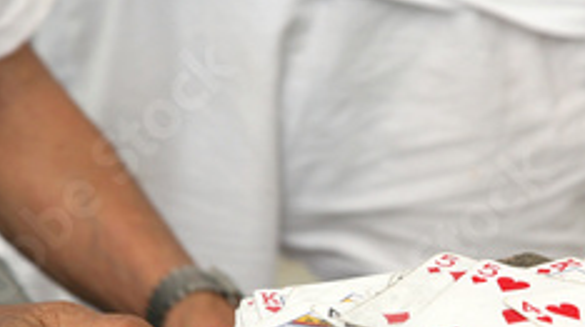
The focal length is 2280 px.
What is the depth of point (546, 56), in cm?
129.6
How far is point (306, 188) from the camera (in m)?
1.329
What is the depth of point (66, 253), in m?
1.093
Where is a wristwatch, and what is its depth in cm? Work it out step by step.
Position in the image: (186, 288)
Endpoints: (146, 305), (228, 278)
Size in the image = sqrt((228 - 146)^2 + (305 - 278)^2) = 86 px
Real size: about 4.0 cm
Depth = focal length * real size / size in the image = 2280 * 4.0 / 86 = 106.0 cm
